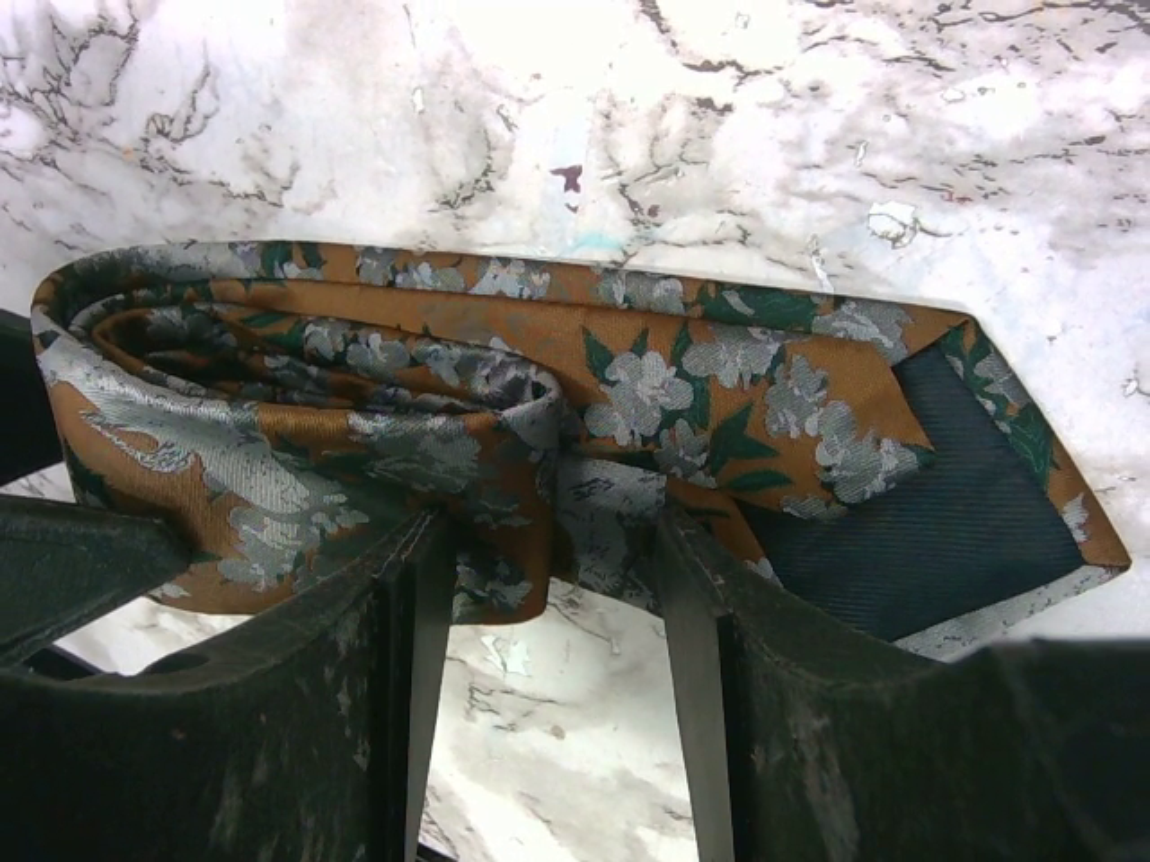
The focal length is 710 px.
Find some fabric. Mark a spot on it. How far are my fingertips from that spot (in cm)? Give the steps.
Where the fingertips would meet: pixel (552, 528), depth: about 14.9 cm
Fabric: pixel (620, 394), depth: about 14.2 cm
Forward = object depth - fingertip depth = 14.2 - 14.9 = -0.7 cm
Right of the fingertips: about 1.4 cm
Down from the fingertips: about -2.8 cm
Straight-line distance = sqrt(forward^2 + right^2 + down^2) = sqrt((-0.7)^2 + 1.4^2 + (-2.8)^2) = 3.2 cm
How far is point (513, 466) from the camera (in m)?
0.133
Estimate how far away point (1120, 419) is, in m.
0.121
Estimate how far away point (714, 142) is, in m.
0.131
